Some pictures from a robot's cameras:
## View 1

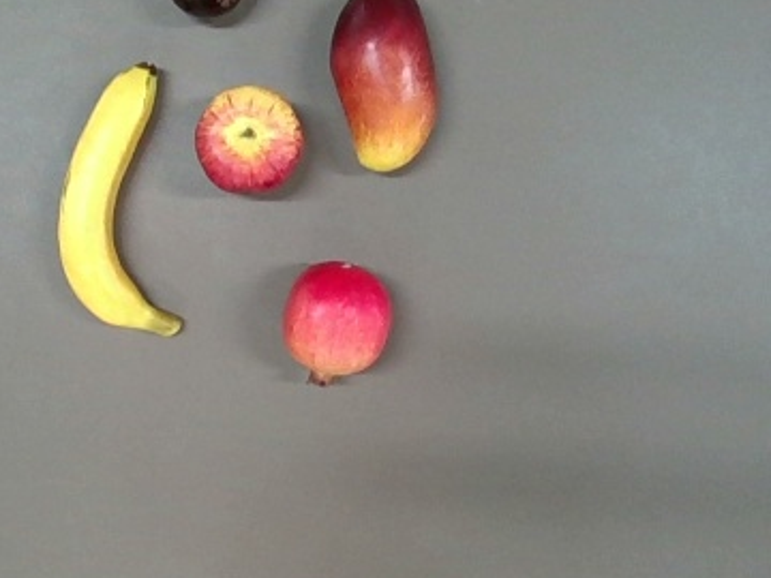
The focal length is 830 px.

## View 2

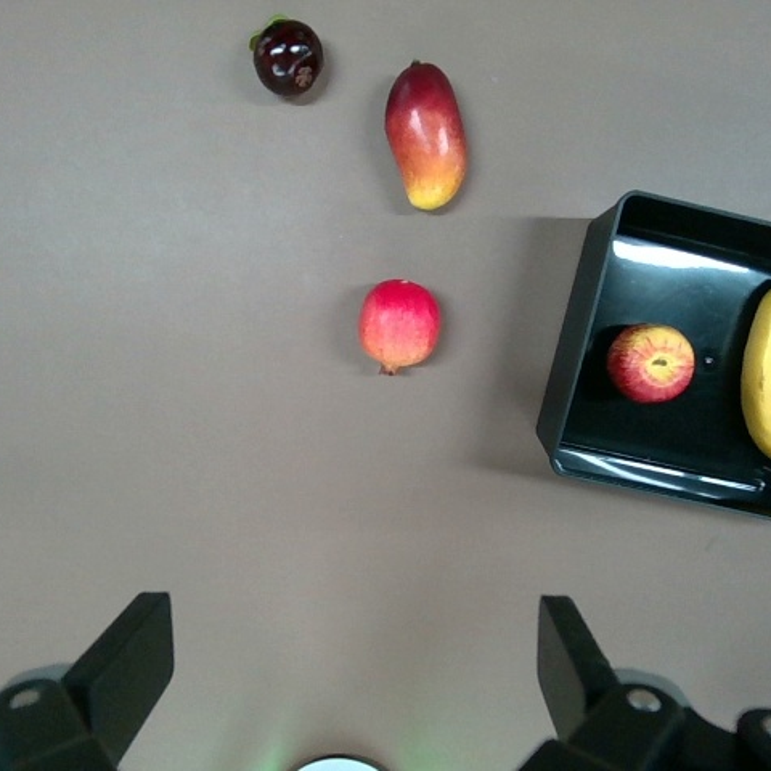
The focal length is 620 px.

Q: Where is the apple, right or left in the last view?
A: right
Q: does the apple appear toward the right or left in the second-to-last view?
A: left
